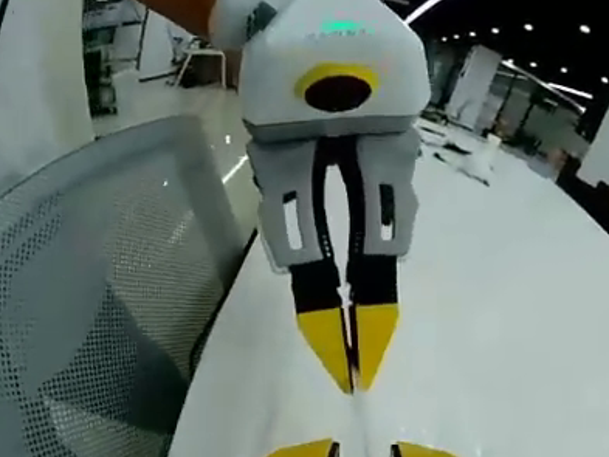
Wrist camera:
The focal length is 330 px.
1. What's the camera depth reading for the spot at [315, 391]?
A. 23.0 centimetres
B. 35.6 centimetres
A. 23.0 centimetres
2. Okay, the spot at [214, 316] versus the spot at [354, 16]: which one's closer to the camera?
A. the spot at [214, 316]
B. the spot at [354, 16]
B. the spot at [354, 16]
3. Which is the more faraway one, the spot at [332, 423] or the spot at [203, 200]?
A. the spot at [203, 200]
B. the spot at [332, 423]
A. the spot at [203, 200]
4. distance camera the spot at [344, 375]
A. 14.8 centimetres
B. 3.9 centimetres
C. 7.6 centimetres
A. 14.8 centimetres
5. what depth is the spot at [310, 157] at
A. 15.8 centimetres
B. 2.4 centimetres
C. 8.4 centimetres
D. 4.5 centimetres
A. 15.8 centimetres
